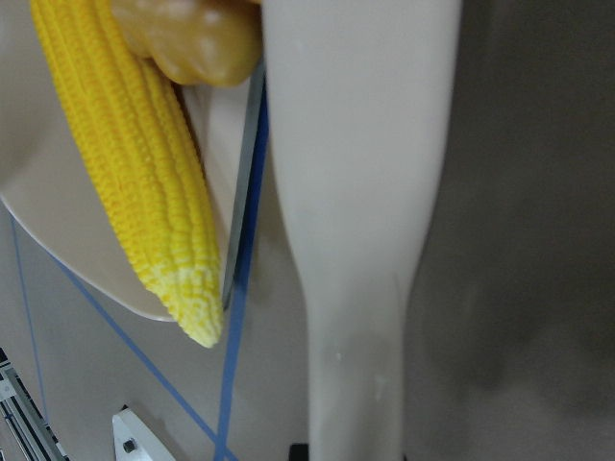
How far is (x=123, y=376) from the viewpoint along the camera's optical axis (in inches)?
15.87

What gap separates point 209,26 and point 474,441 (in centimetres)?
16.9

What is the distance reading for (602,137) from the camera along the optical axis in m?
0.111

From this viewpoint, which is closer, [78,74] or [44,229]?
[78,74]

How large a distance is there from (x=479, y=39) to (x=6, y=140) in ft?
0.814

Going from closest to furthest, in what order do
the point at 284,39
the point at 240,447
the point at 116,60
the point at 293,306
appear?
the point at 284,39 < the point at 116,60 < the point at 293,306 < the point at 240,447

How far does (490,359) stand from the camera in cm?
14.9

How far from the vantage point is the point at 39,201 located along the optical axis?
252 millimetres

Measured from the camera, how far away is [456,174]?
0.139 m

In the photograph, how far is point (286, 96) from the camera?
0.100m

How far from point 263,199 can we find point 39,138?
5.91 inches

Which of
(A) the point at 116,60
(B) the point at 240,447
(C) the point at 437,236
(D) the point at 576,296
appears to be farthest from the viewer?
(B) the point at 240,447

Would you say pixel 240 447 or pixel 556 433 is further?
pixel 240 447

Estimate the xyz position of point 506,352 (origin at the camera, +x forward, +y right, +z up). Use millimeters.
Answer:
(144, 64, -40)

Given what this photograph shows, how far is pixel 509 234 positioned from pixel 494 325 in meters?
0.031

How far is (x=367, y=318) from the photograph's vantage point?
10.4cm

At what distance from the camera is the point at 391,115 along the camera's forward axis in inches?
3.74

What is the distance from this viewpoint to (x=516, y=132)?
0.124 meters

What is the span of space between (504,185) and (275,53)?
7.6 cm

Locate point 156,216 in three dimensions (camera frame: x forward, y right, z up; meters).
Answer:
(0.188, -0.064, 0.005)

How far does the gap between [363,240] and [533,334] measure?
7.3cm

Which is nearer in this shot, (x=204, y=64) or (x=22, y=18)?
(x=204, y=64)

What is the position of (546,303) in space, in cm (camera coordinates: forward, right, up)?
(13.1, 7.0, -2.2)
